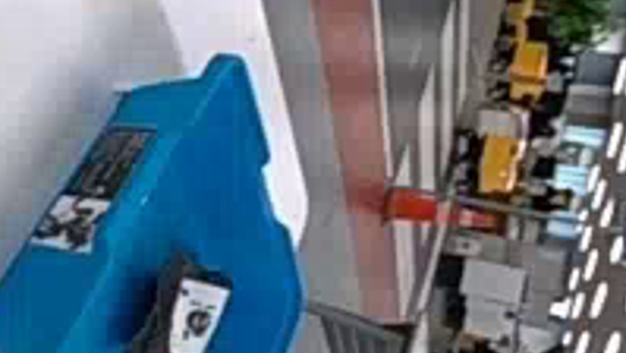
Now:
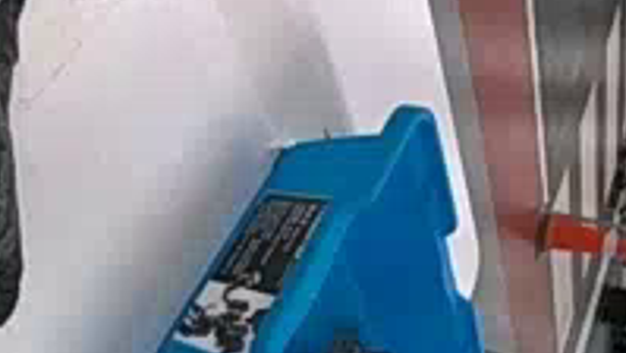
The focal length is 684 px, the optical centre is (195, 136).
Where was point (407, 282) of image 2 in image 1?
[234, 210]
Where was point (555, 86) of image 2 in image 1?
[397, 70]
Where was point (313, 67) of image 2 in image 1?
[151, 25]
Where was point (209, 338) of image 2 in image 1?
[60, 238]
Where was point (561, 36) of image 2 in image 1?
[401, 23]
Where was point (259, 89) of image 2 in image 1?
[104, 40]
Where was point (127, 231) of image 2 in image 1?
out of view
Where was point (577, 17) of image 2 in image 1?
[416, 7]
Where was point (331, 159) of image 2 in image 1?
[163, 97]
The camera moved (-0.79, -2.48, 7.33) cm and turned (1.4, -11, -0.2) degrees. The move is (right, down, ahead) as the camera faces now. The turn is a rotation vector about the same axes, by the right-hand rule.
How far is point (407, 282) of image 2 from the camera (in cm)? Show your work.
Same point in image 1: (234, 210)
Lens distortion: small
Corrected for the turn = (234, 210) rotated by (-1.4, 11, 0.2) degrees = (369, 230)
Shift in y = 230 - 282 = -52 px
Pixels from centre = 230 - 136 = 94 px
Depth = (focal length * move down - pixels from centre * move ahead) / shift = (684 * (-2.48) - 94 * 7.33) / (-52) = (-1696.32 - 689.02) / (-52) = -2385.34 / (-52) = 45.9 cm
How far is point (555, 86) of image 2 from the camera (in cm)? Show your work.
Same point in image 1: (397, 70)
Lens distortion: small
Corrected for the turn = (397, 70) rotated by (-1.4, 11, 0.2) degrees = (550, 83)
Shift in x = 550 - 555 = -5 px, too small to triangulate
Estimated depth: about 433.8 cm
